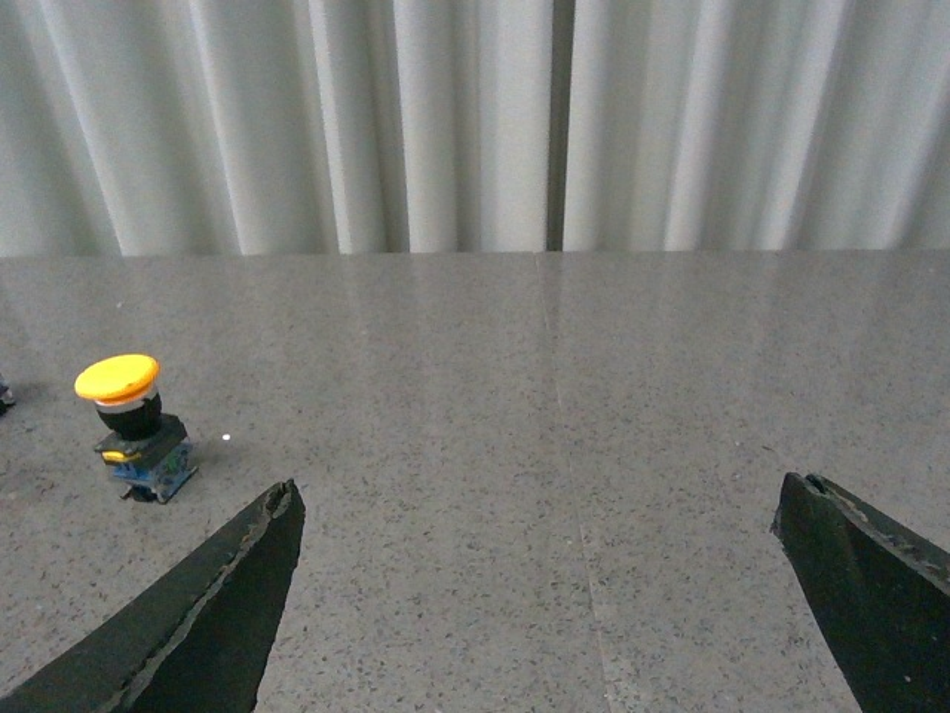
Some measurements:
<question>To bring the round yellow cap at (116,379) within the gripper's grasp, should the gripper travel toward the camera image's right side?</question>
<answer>no</answer>
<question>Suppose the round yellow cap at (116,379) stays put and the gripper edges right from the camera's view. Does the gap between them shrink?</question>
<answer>no</answer>
